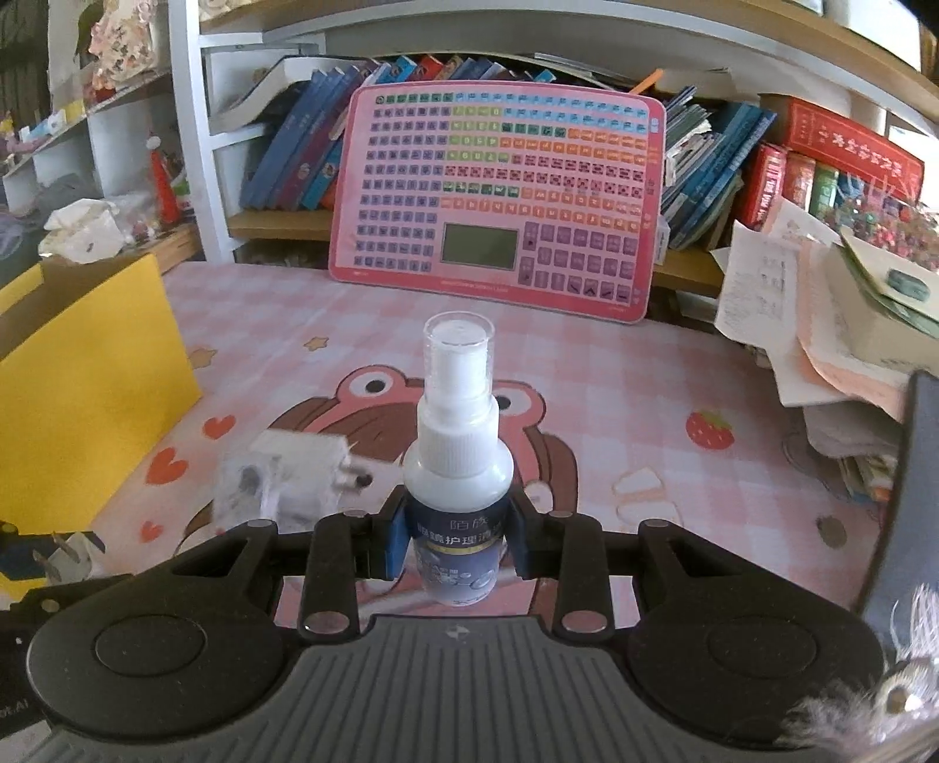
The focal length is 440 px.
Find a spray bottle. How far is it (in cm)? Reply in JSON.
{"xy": [458, 465], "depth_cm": 10.3}
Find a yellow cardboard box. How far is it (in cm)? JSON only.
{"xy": [95, 372], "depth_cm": 19.6}
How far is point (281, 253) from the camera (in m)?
0.521
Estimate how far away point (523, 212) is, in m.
0.366
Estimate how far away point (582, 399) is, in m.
0.289
